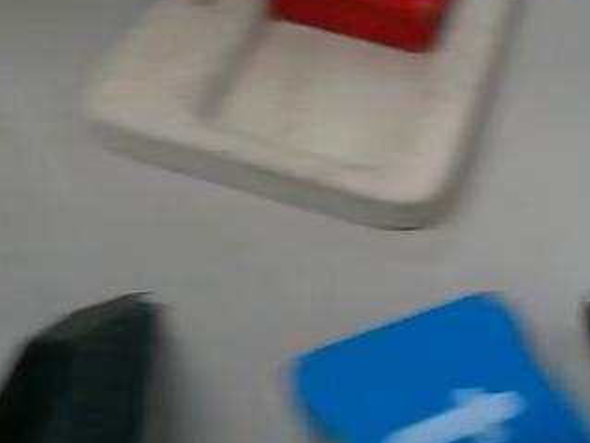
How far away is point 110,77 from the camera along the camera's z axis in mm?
122

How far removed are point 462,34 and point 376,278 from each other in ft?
0.158

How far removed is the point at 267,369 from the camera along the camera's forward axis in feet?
0.338

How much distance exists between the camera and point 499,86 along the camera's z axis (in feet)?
0.426

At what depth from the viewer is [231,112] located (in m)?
0.123

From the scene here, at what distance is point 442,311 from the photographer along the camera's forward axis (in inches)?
3.86

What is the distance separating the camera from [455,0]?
133mm

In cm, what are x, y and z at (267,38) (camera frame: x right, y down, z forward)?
(-0.5, -3.3, 13.2)

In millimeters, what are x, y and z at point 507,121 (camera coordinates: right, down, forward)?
(36, -17, 126)

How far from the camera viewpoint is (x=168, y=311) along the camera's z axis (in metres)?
0.107

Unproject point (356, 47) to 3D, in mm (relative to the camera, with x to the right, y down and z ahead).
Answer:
(11, -31, 131)

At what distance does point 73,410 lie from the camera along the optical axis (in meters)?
0.074

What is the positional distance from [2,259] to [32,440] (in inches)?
1.96

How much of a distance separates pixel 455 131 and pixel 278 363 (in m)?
0.046

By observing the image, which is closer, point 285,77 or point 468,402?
point 468,402

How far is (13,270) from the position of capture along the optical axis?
0.110 m

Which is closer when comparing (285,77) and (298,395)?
(298,395)

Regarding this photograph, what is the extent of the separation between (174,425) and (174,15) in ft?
0.233

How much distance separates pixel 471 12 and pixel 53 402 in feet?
0.324
